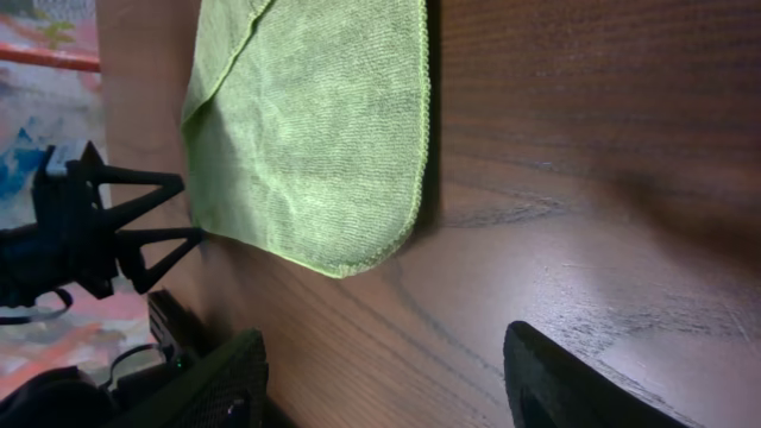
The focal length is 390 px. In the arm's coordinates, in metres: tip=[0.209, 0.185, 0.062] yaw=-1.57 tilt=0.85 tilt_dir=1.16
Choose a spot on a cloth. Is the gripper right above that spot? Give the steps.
Cloth: at (304, 108)
Where the gripper would land: (523, 287)
Gap right in the picture ~ -0.143 m
Gap up in the picture ~ 0.081 m
Picture right, in the arm's axes = (cos(yaw), sin(yaw)) = (cos(-1.57), sin(-1.57)) = (0.001, -1.000)
Picture up, in the arm's axes = (-sin(yaw), cos(yaw)) = (1.000, 0.001)
Move = gap right * picture right + gap up * picture up = -0.143 * (0.001, -1.000) + 0.081 * (1.000, 0.001) = (0.081, 0.143) m
Target = tip + move = (0.209, 0.185) + (0.081, 0.143) = (0.290, 0.328) m
Length of the move = sqrt(0.081**2 + 0.143**2) = 0.164 m
Lined up (within 0.02 m)? 0.164 >= 0.02, so no
